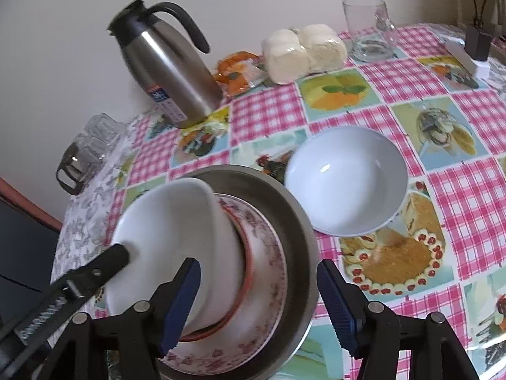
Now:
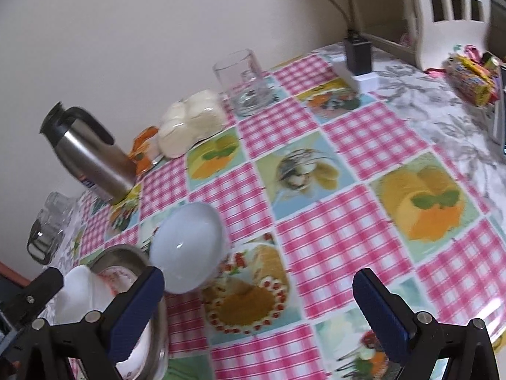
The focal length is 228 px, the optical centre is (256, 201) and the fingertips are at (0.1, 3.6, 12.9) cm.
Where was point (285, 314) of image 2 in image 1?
[440, 272]
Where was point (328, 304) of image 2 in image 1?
[476, 266]
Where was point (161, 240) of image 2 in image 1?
[300, 161]
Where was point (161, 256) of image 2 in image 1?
[299, 180]
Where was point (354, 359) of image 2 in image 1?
[490, 324]
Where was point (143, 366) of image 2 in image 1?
[270, 337]
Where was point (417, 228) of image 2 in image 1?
out of view
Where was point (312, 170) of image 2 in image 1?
[451, 131]
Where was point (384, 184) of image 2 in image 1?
out of view
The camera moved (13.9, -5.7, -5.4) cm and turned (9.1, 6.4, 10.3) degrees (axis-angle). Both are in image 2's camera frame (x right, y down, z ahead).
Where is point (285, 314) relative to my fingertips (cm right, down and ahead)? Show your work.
Match in image 1: (440, 272)
Lens distortion: too large to triangulate
Depth: about 21.9 cm
Right of the camera: about 3.1 cm
Down from the camera: about 11.9 cm
From the fingertips = (right, down, depth) - fingertips = (3.1, 11.9, 21.9) - (0.1, 3.6, 12.9) = (3.0, 8.3, 9.0) cm
Between the fingers? no
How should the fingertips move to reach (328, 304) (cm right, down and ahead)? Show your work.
Match in image 1: (476, 266)
Lens distortion: too large to triangulate
Depth: about 20.6 cm
Right of the camera: about 7.4 cm
Down from the camera: about 10.4 cm
From the fingertips = (right, down, depth) - fingertips = (7.4, 10.4, 20.6) - (0.1, 3.6, 12.9) = (7.3, 6.8, 7.7) cm
Between the fingers? no
